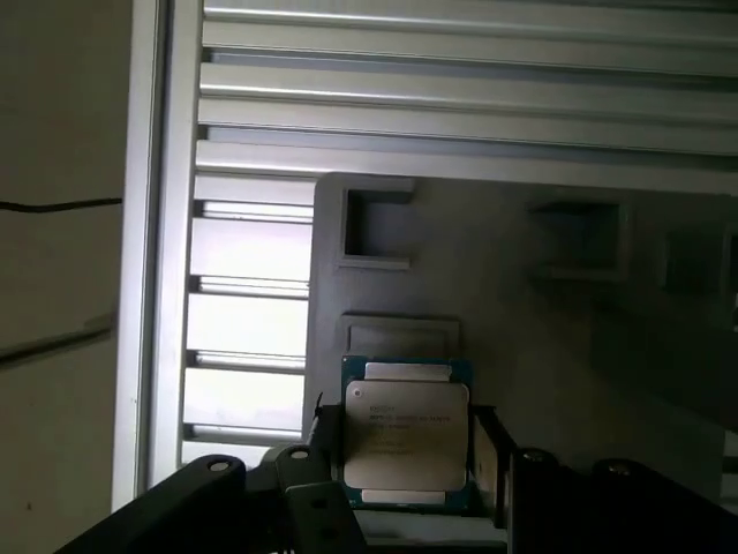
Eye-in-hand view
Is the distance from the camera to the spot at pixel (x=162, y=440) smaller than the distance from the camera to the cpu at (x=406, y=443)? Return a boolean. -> false
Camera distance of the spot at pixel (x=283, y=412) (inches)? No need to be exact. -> Close to 10in.
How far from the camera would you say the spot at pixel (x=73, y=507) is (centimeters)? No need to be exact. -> The depth is 110cm.
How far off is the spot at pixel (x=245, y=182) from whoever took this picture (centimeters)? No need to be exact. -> 24cm.
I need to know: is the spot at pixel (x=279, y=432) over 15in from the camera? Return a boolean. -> false
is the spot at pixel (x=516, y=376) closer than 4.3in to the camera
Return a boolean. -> false
